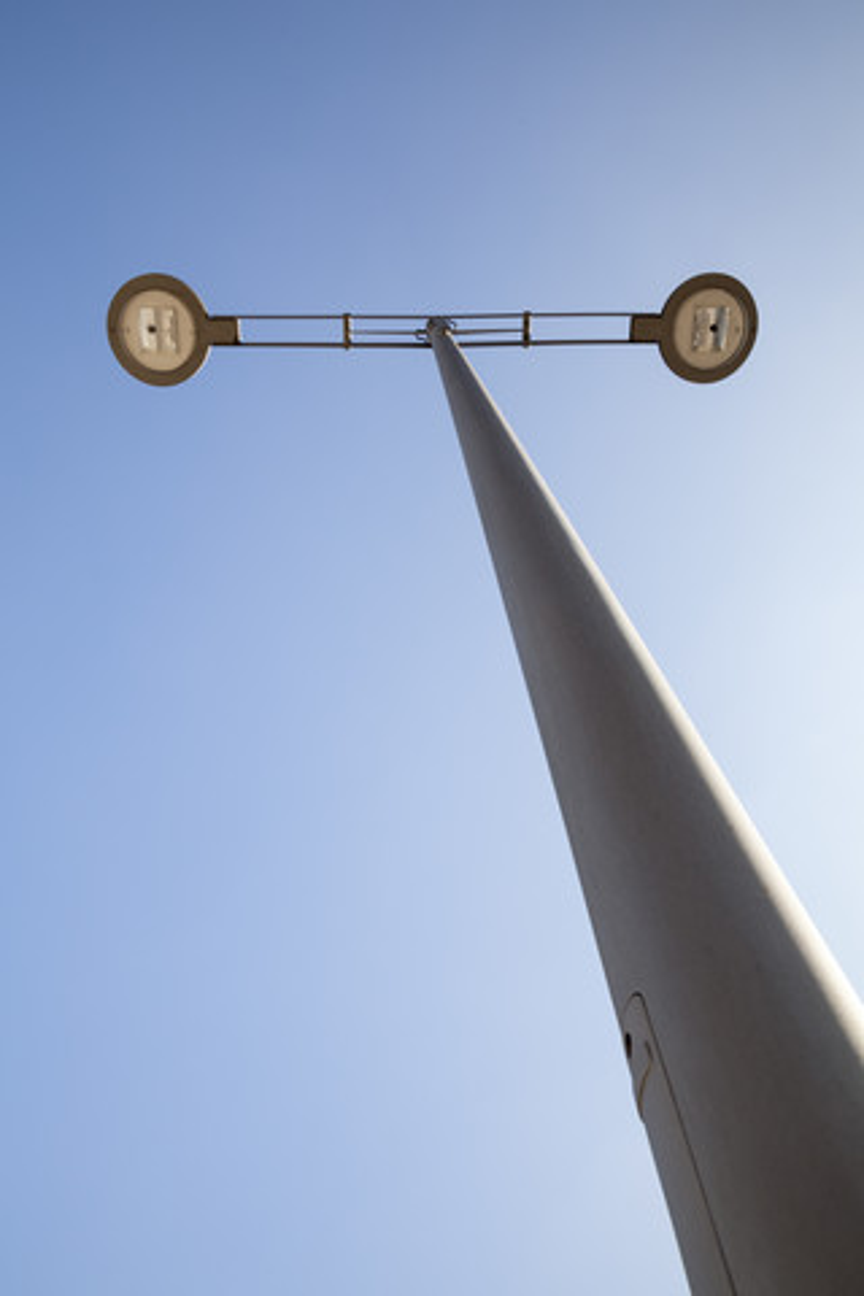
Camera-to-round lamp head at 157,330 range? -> 15.8 ft
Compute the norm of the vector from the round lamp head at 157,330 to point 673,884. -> 12.2 ft
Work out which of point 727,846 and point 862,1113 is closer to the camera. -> point 862,1113
